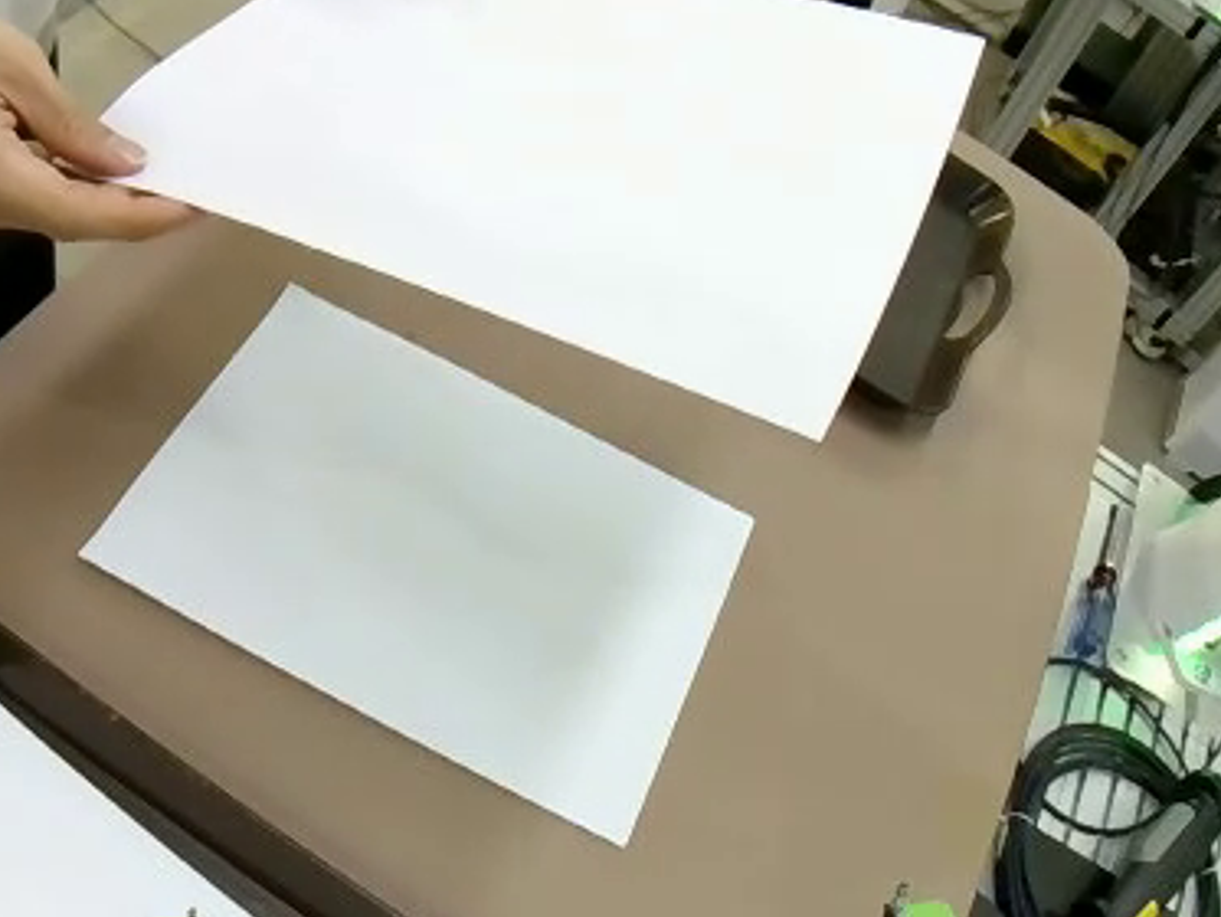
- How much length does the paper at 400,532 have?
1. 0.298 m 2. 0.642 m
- 1
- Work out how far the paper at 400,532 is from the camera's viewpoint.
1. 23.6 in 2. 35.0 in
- 1
